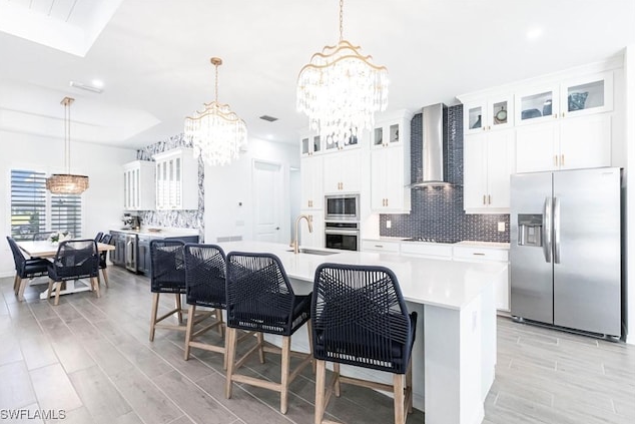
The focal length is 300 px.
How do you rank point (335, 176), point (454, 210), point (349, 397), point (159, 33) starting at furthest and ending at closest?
point (335, 176)
point (454, 210)
point (159, 33)
point (349, 397)

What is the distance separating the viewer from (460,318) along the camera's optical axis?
1.50 metres

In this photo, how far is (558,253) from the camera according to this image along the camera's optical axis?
324 centimetres

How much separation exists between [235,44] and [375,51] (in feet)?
4.39

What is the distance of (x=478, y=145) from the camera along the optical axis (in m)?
4.02

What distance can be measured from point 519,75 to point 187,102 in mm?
4323

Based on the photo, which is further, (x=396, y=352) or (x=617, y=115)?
(x=617, y=115)

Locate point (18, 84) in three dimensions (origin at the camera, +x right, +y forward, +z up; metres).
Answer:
(-4.45, 4.47, 1.89)

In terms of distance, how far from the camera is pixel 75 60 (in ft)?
10.2

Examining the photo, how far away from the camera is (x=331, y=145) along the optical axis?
212 inches

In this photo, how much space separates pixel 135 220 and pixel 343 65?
737cm

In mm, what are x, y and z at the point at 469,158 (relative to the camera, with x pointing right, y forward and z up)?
(2057, 4089, 719)

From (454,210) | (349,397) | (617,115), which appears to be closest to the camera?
(349,397)

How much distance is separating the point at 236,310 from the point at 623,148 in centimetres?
404

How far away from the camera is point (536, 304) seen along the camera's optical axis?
3381 mm

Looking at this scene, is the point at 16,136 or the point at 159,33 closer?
the point at 159,33

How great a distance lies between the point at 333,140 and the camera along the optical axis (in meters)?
2.44

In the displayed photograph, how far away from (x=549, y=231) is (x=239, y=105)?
14.0 ft

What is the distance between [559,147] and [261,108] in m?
3.90

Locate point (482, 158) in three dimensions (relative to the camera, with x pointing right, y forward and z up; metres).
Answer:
(2.17, 3.98, 0.70)

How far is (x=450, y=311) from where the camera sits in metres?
1.52

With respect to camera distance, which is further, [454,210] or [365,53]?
[454,210]

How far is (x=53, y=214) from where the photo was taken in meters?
6.53
